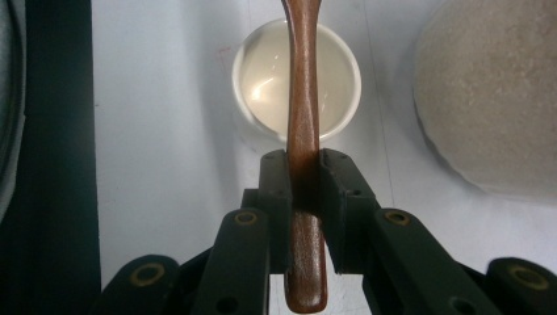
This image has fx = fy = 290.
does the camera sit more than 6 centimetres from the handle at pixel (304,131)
Yes
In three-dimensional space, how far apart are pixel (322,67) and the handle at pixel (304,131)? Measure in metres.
About 0.072 metres
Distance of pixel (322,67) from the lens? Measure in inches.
About 6.0 inches
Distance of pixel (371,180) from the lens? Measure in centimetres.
About 21.0 centimetres
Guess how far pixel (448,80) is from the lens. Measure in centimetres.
About 16.7 centimetres
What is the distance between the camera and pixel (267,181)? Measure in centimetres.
About 8.2 centimetres
